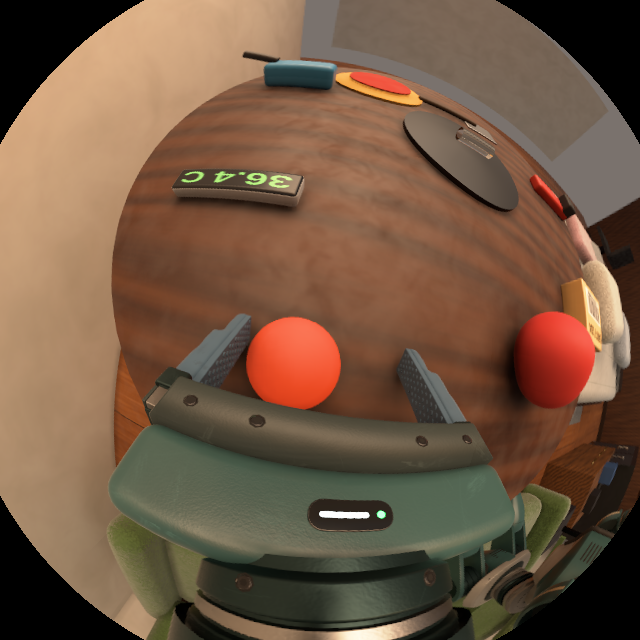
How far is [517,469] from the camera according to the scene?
0.506 ft

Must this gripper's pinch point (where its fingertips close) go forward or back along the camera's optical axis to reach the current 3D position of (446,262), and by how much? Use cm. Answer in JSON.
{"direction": "forward", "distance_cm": 2.6}

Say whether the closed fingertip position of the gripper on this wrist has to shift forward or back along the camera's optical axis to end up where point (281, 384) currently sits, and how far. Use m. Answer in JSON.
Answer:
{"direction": "back", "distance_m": 0.023}

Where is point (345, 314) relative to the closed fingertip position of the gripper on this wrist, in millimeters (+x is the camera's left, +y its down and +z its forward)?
(-13, -22, 10)

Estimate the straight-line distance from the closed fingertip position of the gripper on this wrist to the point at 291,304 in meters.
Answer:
0.040

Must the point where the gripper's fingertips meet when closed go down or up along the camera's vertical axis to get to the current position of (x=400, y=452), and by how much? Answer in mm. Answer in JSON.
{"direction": "down", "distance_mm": 20}

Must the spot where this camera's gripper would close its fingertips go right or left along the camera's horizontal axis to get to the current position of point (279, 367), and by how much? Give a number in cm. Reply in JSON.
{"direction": "left", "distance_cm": 3.0}

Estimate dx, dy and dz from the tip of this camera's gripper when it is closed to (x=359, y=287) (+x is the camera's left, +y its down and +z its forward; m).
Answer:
(-0.025, -0.042, 0.014)

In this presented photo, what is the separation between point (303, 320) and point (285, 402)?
5.3 cm

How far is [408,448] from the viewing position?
5.4 cm

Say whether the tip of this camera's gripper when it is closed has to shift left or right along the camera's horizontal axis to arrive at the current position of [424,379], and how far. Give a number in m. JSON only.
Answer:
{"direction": "right", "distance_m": 0.055}

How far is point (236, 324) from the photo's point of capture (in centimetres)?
12.8

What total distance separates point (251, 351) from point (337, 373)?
56mm

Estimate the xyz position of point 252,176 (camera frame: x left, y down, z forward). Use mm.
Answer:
(58, -124, 156)

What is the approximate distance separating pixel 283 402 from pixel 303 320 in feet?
0.174

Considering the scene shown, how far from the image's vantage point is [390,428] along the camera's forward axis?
61 millimetres

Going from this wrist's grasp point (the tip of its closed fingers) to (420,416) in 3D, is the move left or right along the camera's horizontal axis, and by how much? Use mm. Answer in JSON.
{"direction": "right", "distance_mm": 51}

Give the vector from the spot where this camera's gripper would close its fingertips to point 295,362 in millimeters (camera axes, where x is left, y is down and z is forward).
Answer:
(21, 8, -20)

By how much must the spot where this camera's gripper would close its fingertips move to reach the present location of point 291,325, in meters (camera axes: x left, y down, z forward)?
(0.023, -0.014, -0.017)

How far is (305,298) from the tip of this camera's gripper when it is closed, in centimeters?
3.8
